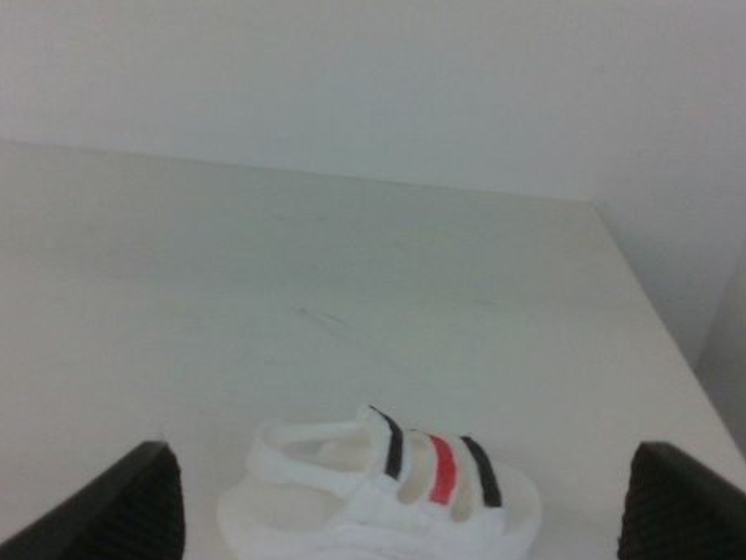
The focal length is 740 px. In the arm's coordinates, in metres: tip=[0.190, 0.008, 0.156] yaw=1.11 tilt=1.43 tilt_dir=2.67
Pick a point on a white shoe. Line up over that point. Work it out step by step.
White shoe: pixel (381, 502)
Where the gripper would land: below the image
Gap right in the image ≈ 0.008 m
Gap up in the image ≈ 0.142 m
Image right, in the arm's axes = (cos(yaw), sin(yaw)) = (cos(1.11), sin(1.11)) = (0.445, 0.896)
Image up, in the arm's axes = (-sin(yaw), cos(yaw)) = (-0.896, 0.445)
Move = gap right × image right + gap up × image up = 0.008 × (0.445, 0.896) + 0.142 × (-0.896, 0.445) = (-0.124, 0.070) m
New position = tip + move = (0.190, 0.008) + (-0.124, 0.070) = (0.066, 0.078) m
Length of the move = √((-0.124)² + 0.070²) = 0.142 m
Lined up before the move (within 0.02 m)? 0.142 ≥ 0.02, so no
